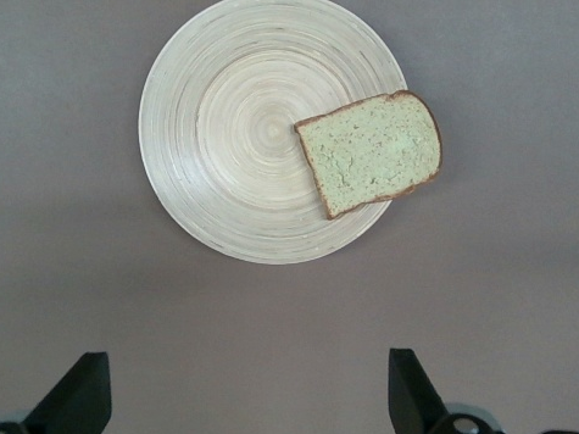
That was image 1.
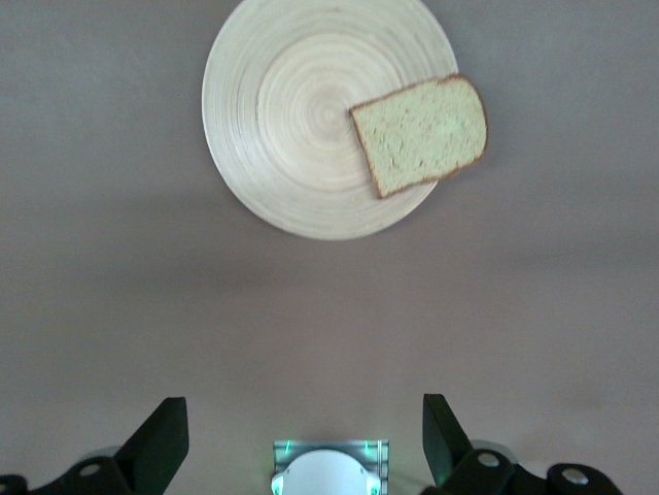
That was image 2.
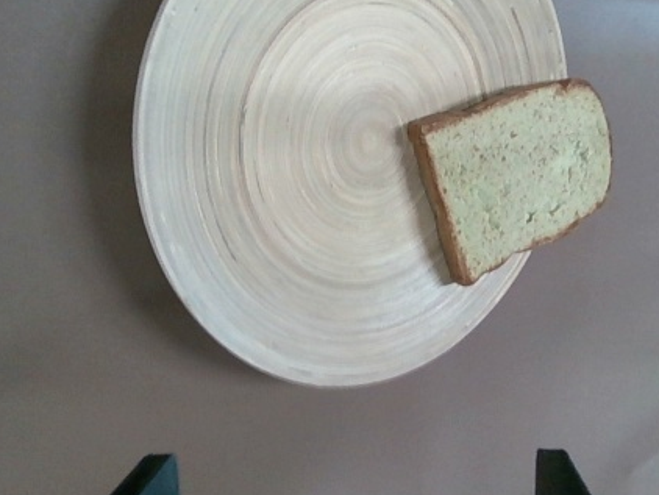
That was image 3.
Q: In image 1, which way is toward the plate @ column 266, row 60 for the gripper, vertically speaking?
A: Up
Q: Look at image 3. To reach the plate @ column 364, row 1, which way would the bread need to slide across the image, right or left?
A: Left
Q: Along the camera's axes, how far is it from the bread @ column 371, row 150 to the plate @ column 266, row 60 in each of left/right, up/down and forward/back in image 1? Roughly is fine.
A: Left by 114 mm, then up by 103 mm, then forward by 24 mm
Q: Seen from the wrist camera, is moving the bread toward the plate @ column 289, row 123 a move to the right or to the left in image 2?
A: Left
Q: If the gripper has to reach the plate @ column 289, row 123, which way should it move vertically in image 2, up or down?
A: Up
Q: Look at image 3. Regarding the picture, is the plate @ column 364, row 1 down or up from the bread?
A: Up
